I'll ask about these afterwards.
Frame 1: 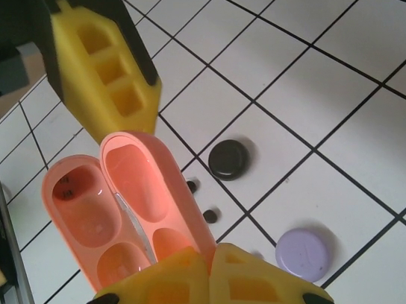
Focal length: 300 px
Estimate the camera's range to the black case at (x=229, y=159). 33.7 cm.
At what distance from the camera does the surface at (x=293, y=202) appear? 30.6 cm.
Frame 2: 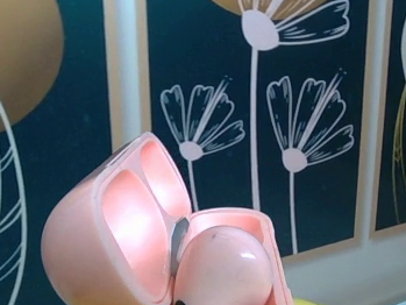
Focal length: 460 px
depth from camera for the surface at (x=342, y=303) 69.1 cm.
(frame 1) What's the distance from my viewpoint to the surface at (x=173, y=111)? 42.0 cm.
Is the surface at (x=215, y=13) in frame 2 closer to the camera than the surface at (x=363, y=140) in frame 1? Nope.
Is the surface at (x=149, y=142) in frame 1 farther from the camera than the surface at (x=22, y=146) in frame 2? Nope.
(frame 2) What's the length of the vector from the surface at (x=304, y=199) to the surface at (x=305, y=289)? 13.6 cm.
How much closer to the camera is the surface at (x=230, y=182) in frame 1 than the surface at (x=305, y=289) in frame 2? 30.6 cm.
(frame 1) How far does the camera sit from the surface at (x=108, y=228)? 11.3 cm.
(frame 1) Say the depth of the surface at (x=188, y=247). 8.6 cm.
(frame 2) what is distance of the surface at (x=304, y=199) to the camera 61.6 cm.
